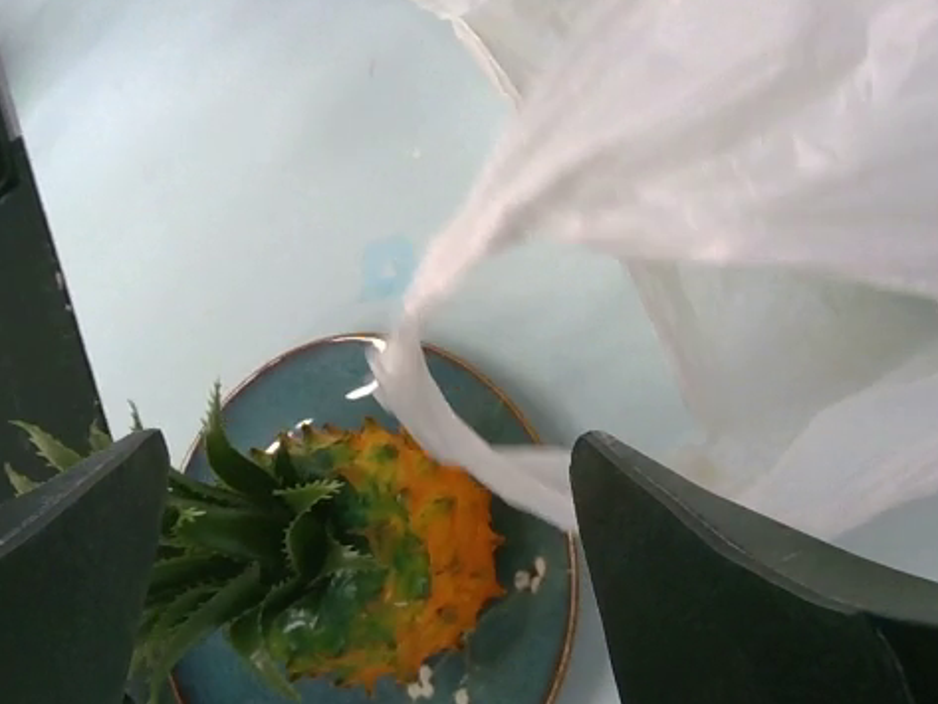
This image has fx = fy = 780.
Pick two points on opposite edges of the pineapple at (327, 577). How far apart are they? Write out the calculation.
True size ≈ 8.5 cm
Opposite edges: (306, 677), (358, 431)
Size in the image = sqrt((358 - 306)^2 + (677 - 431)^2) = 251 px
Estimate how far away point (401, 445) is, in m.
0.287
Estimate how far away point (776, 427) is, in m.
0.302
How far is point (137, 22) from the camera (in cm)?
57.0
